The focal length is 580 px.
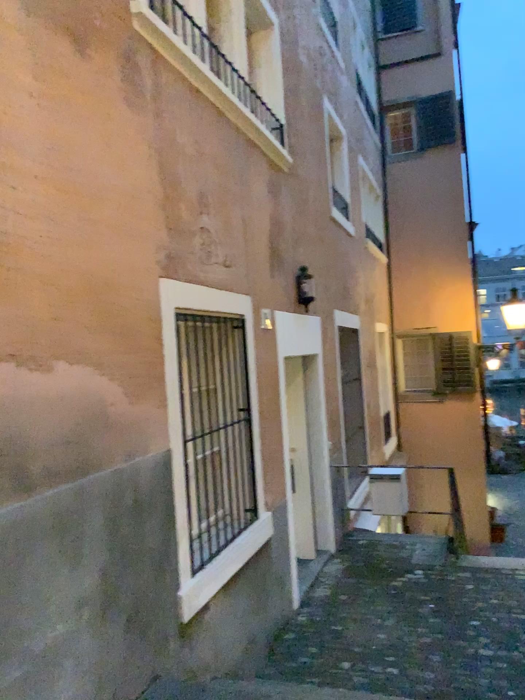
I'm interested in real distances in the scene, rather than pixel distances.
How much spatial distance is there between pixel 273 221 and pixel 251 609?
2904 mm

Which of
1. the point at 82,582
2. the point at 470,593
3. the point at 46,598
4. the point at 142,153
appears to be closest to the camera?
the point at 46,598

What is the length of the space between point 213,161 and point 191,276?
861 mm

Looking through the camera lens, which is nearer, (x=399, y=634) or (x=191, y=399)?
(x=191, y=399)

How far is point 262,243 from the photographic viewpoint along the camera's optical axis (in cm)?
447

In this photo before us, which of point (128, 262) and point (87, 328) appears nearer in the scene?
point (87, 328)

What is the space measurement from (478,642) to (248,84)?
4581 mm

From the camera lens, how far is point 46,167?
2.15 metres

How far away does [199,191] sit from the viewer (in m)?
3.44

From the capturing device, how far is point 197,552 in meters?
3.21

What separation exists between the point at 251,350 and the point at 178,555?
1617mm

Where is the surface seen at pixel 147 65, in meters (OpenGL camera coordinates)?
(-0.58, 1.40, -2.94)

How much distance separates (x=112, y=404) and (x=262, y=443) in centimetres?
195

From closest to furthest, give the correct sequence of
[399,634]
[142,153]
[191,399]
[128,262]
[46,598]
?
1. [46,598]
2. [128,262]
3. [142,153]
4. [191,399]
5. [399,634]

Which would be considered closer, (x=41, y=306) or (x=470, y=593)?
(x=41, y=306)

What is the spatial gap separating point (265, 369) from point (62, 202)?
239cm

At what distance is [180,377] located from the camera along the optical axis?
3152 mm

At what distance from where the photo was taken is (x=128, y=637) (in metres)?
2.45

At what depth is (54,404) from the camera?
2.11 m

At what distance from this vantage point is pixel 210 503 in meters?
3.42

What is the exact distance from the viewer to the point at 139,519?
259 centimetres

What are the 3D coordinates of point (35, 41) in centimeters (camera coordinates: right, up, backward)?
(-83, 111, -215)

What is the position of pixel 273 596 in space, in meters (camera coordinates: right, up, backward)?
(0.09, -1.83, -4.20)
